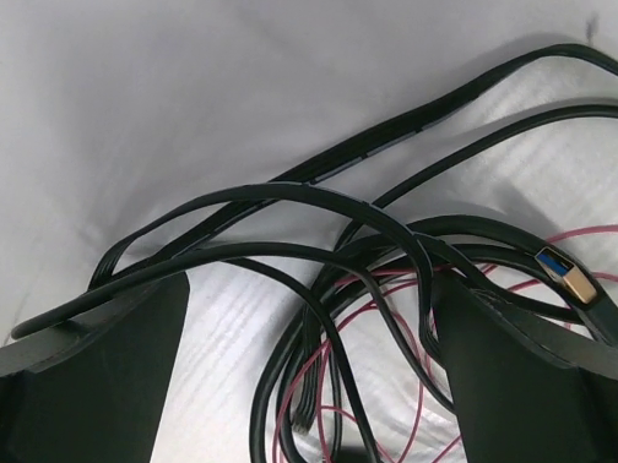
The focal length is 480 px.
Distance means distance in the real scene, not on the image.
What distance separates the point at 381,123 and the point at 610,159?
0.063 meters

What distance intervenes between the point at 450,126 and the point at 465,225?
0.093 ft

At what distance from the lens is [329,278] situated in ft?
0.488

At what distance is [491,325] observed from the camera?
0.101 metres

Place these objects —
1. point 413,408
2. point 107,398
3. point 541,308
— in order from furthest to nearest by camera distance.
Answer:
point 413,408 > point 541,308 > point 107,398

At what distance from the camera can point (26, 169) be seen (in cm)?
14.4

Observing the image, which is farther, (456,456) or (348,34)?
(456,456)

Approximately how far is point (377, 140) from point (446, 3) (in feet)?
0.120

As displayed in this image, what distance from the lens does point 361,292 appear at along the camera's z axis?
151mm

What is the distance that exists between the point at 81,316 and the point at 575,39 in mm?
131

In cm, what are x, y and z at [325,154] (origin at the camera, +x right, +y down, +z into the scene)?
(0.5, -2.1, 13.2)

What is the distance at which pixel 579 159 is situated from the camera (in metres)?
0.129

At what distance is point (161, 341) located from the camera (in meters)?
0.129

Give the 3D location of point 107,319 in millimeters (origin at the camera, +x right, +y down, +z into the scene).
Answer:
(-42, 18, 101)

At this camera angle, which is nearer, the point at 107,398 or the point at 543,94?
the point at 107,398

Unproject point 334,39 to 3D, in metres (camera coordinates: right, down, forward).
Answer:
(0.006, -0.048, 0.119)

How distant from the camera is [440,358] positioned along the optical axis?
0.161m

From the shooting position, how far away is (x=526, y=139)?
0.127 meters

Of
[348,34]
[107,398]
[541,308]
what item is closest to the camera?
[107,398]

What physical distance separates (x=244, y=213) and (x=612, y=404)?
10.4 centimetres

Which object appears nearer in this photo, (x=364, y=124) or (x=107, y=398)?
(x=107, y=398)

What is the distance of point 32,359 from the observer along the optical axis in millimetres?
79

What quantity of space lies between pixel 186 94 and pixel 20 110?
50mm
